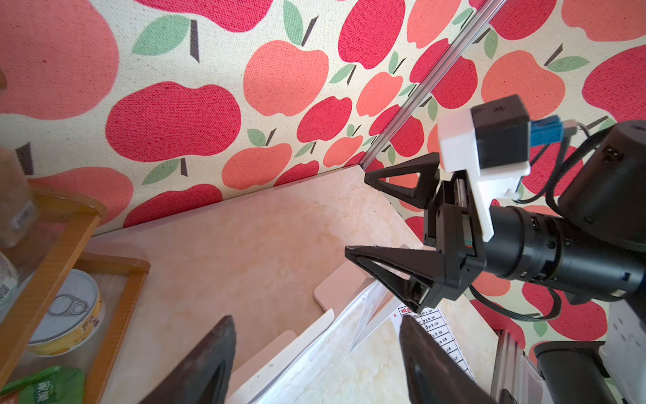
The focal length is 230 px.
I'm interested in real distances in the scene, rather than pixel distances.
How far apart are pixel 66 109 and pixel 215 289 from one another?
0.995ft

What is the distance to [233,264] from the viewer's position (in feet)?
1.46

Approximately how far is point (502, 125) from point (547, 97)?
703 millimetres

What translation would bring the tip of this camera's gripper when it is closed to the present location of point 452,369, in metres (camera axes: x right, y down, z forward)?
(0.039, -0.004, -0.030)

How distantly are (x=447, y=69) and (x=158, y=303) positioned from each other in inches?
35.72

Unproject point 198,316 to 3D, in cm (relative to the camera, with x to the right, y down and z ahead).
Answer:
(-19.8, 18.2, 37.1)

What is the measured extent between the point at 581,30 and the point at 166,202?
38.29 inches

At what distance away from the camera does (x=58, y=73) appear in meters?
0.22

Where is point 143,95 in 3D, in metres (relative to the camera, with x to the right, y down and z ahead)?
(-0.215, -0.118, 0.277)

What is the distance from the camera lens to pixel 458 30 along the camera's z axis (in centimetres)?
64.3

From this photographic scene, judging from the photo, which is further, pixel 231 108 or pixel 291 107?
pixel 291 107

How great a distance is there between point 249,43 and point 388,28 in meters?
0.32

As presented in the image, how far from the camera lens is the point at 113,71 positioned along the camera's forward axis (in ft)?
0.80

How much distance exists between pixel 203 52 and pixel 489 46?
2.455 ft

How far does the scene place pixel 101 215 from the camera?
9.76 inches

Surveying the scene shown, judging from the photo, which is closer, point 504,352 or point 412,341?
point 412,341

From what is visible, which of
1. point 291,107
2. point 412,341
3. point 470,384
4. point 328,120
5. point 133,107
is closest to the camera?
point 470,384

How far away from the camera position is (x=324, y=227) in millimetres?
619

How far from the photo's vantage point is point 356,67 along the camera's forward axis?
1.654 feet

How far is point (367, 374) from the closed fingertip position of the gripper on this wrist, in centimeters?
46.2

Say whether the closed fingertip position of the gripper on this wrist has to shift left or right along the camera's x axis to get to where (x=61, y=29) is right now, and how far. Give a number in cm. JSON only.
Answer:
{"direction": "left", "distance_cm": 22.7}

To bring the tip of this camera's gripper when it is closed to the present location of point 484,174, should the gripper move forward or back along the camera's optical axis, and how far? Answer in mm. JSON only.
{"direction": "forward", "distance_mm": 39}

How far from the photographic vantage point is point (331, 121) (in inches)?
23.55

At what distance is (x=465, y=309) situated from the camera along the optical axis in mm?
715

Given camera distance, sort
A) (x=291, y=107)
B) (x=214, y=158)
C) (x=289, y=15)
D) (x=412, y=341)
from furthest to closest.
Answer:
(x=291, y=107), (x=214, y=158), (x=289, y=15), (x=412, y=341)

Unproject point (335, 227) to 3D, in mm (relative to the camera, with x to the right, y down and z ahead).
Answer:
(49, 77, 641)

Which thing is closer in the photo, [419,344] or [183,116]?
[419,344]
